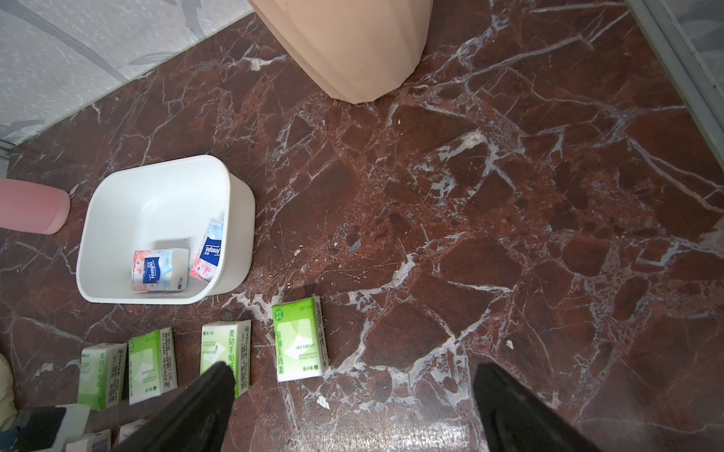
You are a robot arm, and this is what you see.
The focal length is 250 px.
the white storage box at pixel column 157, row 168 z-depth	330 millimetres
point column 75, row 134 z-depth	522 millimetres
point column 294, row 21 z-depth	209 millimetres
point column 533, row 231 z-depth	250 millimetres
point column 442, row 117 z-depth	298 millimetres
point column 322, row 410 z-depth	277 millimetres
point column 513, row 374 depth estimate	233 millimetres
